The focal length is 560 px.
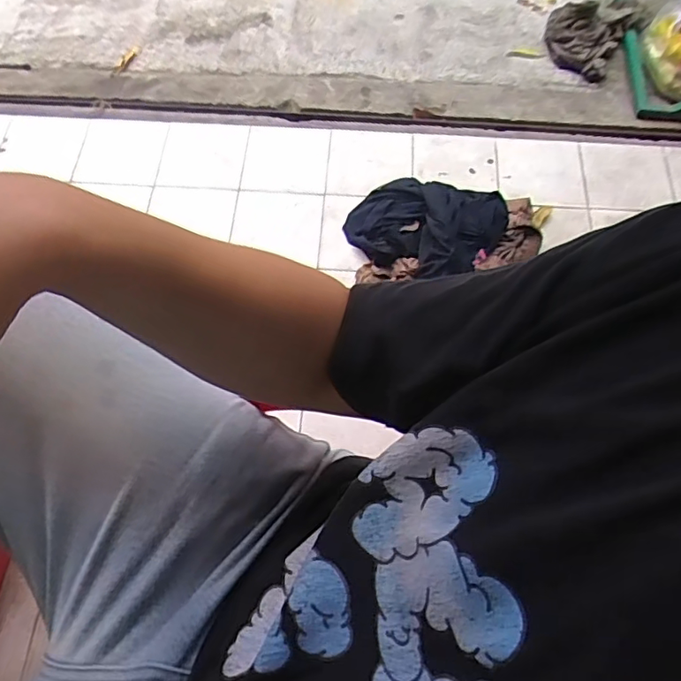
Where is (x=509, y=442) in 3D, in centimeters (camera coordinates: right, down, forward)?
(8.3, 5.0, 27.6)

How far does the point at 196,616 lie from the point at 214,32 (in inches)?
68.31

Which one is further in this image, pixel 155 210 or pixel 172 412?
pixel 155 210

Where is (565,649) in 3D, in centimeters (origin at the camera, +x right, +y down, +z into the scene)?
(8.7, 12.0, 21.9)

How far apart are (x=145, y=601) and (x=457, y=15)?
176.3 cm

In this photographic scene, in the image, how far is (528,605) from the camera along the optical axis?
9.34 inches

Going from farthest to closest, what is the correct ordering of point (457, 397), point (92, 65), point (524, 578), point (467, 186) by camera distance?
point (92, 65) → point (467, 186) → point (457, 397) → point (524, 578)

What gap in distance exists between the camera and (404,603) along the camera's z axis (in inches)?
11.77

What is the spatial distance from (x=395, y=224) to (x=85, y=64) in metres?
1.13

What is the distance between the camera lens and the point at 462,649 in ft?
0.86

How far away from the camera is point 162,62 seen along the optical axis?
1.60 m

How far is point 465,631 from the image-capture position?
0.26 metres

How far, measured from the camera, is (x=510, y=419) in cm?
27.8

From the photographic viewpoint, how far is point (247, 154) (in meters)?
1.39

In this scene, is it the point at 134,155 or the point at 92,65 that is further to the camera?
the point at 92,65

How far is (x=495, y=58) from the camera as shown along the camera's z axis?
1.58m

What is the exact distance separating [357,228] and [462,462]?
3.245 ft

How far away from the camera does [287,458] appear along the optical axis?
47.9 cm

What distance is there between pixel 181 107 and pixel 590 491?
1.53 meters

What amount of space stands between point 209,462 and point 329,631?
0.17 metres

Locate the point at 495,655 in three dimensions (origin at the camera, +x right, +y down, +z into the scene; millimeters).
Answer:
(67, 137, 245)

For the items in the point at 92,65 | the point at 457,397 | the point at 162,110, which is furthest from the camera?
the point at 92,65

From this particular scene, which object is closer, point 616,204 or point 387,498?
point 387,498
